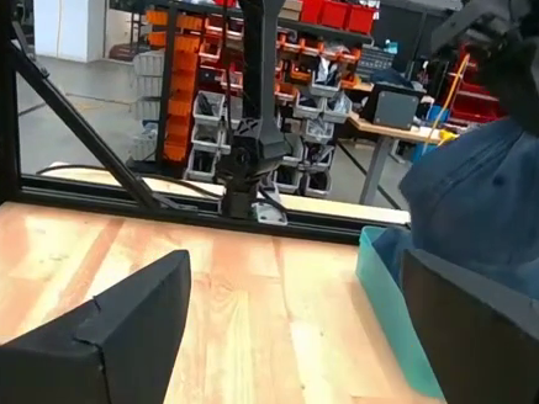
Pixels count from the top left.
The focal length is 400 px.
> How far forward until the jaws are level with the denim hat at (495, 190)? Reply in plain English.
Still 24.0 cm.
> What's the lateral misalignment of the denim hat at (495, 190) relative to the jaws? Reply in plain English.
Looks like 20.5 cm to the right.
